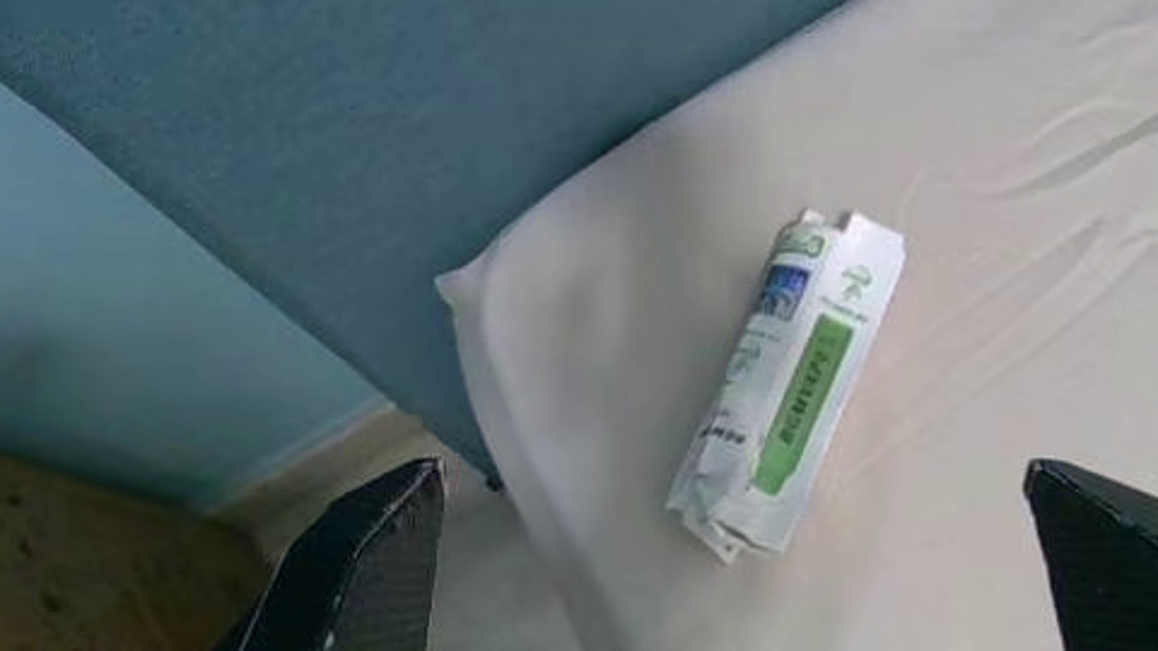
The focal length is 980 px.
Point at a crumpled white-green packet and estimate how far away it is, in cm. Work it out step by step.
Location: (785, 382)
Edge pixels: (714, 552), (858, 215)
Size in pixels = √((858 − 714)² + (552 − 215)²) = 366 px
Real size ≈ 14.1 cm
Distance from the camera = focal length × real size / size in pixels = 980 × 14.1 / 366 = 37.8 cm
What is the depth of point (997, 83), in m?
0.412
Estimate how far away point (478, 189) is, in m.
0.418
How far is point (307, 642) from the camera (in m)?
0.074
